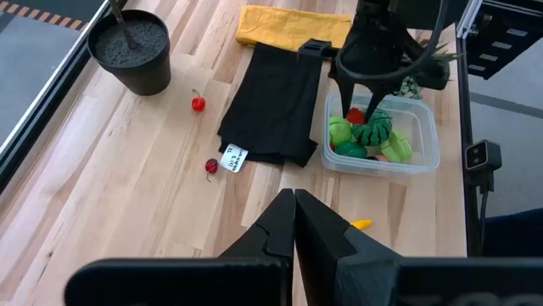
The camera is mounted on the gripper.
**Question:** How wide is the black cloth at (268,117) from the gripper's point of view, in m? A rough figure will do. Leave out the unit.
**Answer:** 0.15

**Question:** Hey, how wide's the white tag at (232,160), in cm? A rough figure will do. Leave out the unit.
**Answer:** 3

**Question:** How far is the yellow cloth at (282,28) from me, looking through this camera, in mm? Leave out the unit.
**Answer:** 582

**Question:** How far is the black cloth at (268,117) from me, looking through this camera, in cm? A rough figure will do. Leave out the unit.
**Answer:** 49

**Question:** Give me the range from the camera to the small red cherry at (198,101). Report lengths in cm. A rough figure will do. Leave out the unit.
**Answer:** 48

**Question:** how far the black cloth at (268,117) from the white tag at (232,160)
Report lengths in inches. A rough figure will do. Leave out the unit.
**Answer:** 4

